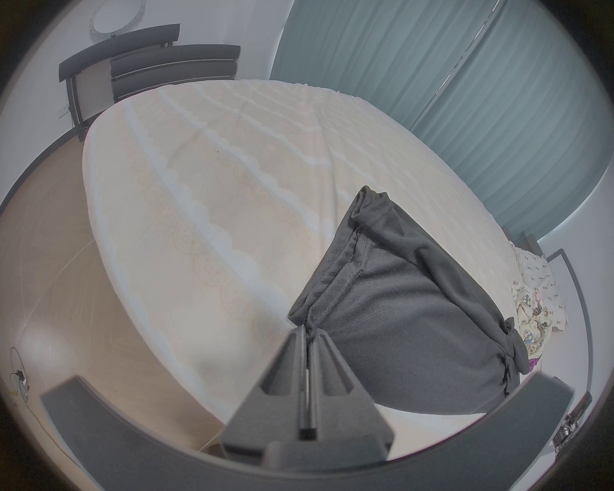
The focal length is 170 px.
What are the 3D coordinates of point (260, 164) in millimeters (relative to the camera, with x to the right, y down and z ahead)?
(-51, -90, 169)

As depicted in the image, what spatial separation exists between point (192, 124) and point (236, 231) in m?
0.20

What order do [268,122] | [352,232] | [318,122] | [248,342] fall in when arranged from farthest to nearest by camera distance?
[318,122] → [268,122] → [352,232] → [248,342]

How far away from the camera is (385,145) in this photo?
37.6cm

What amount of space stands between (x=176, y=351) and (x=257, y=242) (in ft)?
0.29

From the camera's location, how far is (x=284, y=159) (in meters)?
0.19

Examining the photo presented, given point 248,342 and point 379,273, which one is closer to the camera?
point 248,342

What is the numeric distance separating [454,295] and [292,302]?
17.4 cm

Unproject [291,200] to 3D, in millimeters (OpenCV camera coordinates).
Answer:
(-15, -44, 156)

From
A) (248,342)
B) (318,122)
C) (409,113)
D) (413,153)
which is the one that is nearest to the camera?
(248,342)

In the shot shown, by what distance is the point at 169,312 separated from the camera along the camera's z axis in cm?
7.3

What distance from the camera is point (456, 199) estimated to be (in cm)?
41.9

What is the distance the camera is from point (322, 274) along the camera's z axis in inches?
4.51

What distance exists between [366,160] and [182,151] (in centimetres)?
28.1

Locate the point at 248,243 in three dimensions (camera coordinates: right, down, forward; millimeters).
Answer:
(-43, -2, 119)

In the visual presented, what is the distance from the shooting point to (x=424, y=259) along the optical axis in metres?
0.14

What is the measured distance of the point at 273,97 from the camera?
326 mm

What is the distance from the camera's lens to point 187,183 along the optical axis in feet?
0.41

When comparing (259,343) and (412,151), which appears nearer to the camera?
(259,343)

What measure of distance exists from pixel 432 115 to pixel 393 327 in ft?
5.37

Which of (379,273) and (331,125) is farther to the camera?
(331,125)

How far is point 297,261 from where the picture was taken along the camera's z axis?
0.12 metres

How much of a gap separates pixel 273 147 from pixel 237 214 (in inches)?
4.86
